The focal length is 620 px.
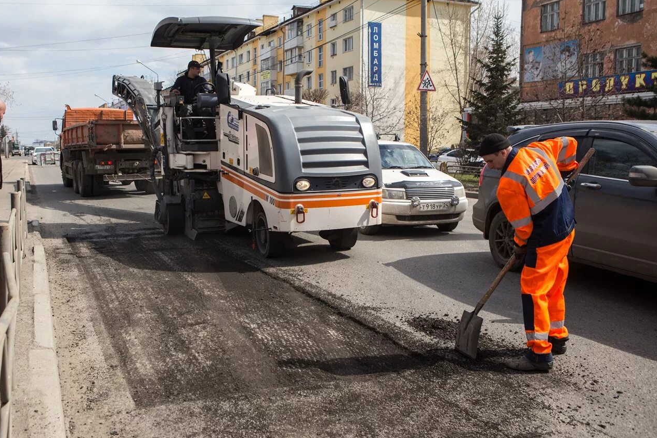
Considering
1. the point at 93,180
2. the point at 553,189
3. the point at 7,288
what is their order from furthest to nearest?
the point at 93,180, the point at 553,189, the point at 7,288

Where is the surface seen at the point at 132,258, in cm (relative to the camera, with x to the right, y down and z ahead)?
(-280, 56, 878)

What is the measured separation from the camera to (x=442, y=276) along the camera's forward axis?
7.48 metres

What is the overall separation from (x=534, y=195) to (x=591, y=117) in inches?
726

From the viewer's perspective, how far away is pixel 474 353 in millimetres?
4715

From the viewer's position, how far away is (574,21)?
83.2 feet

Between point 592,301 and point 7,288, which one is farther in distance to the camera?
point 592,301

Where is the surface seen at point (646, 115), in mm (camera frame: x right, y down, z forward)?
(8886, -2885, 17253)

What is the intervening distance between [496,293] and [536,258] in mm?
2152

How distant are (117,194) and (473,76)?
18.4 metres

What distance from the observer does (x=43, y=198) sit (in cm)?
1769

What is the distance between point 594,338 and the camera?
5.20 meters

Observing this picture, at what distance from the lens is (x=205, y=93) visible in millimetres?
10124

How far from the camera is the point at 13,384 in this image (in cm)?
324

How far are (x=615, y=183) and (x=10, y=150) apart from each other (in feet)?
250

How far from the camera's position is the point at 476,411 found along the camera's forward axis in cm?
385

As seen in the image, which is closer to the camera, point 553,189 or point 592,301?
point 553,189

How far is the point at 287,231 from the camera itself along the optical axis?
7933mm

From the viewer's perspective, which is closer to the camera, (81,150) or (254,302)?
(254,302)

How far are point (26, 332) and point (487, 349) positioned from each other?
373 cm

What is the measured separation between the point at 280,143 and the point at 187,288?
2.20 meters

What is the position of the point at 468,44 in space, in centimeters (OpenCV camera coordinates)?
(810, -1009, 3568)

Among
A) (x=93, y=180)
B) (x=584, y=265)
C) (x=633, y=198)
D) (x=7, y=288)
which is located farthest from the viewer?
(x=93, y=180)
